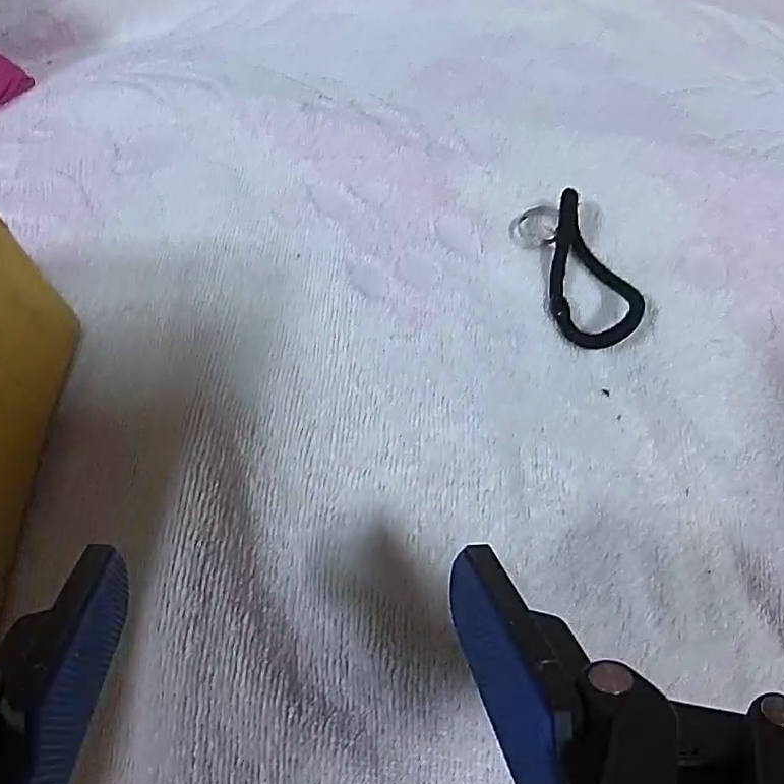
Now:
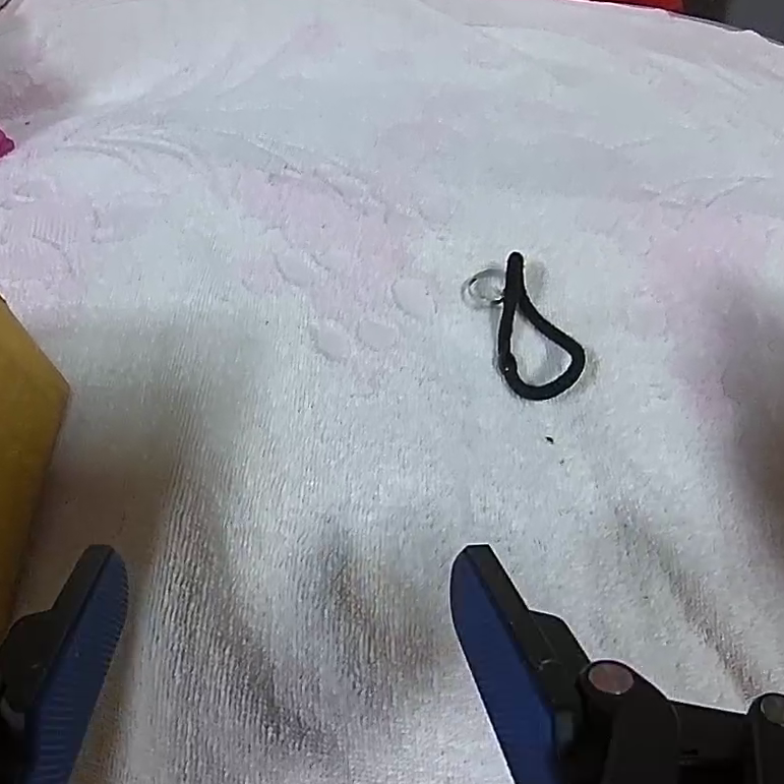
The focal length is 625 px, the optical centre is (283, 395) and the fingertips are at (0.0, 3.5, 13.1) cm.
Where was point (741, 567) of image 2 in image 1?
out of view
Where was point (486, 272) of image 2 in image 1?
[536, 209]
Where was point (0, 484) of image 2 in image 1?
out of view
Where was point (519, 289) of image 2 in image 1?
[572, 228]
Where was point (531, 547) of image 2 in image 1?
[585, 512]
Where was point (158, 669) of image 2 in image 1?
[167, 641]
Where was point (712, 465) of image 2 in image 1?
[776, 431]
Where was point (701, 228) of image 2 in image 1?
[758, 180]
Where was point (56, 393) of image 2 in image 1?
[65, 331]
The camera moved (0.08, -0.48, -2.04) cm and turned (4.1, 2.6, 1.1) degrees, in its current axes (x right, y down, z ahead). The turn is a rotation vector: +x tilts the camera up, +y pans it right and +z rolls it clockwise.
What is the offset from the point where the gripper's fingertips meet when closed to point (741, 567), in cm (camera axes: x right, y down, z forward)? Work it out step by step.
Same point in image 1: out of view, so can't triangulate
Depth by eye: about 15.7 cm
Right of the camera: about 14.9 cm
Down from the camera: about 5.6 cm
From the fingertips = (right, down, depth) - fingertips = (14.9, 5.6, 15.7) - (0.0, 3.5, 13.1) = (14.9, 2.1, 2.6) cm
Would closing now pinch that exact spot? no
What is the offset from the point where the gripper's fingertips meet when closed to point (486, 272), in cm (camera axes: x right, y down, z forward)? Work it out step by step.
Same point in image 1: (536, 209)
Lens distortion: too large to triangulate
Depth by eye: about 24.7 cm
Right of the camera: about 8.5 cm
Down from the camera: about -5.2 cm
From the fingertips = (right, down, depth) - fingertips = (8.5, -5.2, 24.7) - (0.0, 3.5, 13.1) = (8.5, -8.7, 11.6) cm
Would closing now pinch that exact spot? no
